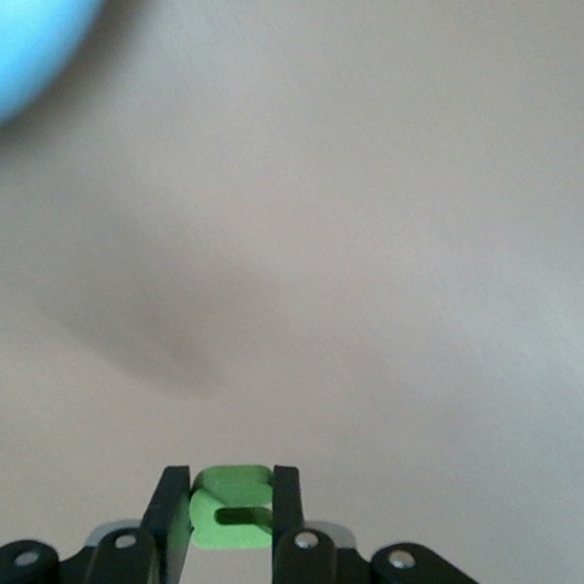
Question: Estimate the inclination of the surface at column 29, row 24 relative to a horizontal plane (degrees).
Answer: 30

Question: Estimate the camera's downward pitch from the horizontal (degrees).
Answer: 79

